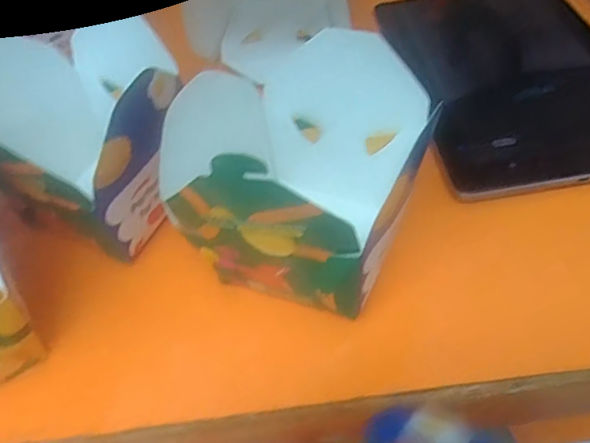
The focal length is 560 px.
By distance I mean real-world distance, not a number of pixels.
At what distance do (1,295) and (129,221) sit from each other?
84 millimetres

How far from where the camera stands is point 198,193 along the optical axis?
0.839 feet

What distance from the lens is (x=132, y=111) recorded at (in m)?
0.298

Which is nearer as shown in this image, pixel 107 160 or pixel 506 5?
pixel 107 160

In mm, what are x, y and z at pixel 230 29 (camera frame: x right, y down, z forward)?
(-57, -171, 497)

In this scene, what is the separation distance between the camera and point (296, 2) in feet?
1.662

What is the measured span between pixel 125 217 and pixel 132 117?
0.062 meters

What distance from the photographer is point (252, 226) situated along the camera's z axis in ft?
0.868

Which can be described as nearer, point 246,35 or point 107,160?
point 107,160

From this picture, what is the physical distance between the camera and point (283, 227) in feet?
0.852

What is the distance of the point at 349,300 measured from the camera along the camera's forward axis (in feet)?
0.962

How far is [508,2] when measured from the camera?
1.623 ft

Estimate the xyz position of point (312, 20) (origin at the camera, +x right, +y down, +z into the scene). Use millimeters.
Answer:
(16, -181, 502)

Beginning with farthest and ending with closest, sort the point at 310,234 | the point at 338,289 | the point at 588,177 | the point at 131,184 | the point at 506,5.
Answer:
the point at 506,5
the point at 588,177
the point at 131,184
the point at 338,289
the point at 310,234

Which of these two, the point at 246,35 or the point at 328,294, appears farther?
the point at 246,35

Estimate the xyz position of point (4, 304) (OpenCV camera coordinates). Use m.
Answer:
(-0.143, 0.041, 0.274)

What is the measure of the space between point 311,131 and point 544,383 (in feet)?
0.638

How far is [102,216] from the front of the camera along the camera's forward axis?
30.9 cm

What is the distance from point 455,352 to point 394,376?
0.057 meters

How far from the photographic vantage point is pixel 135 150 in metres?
0.310

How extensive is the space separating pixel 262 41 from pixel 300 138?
18.1cm

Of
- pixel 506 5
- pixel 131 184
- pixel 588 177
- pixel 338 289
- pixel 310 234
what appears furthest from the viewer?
pixel 506 5

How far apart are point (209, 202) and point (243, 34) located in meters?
0.285
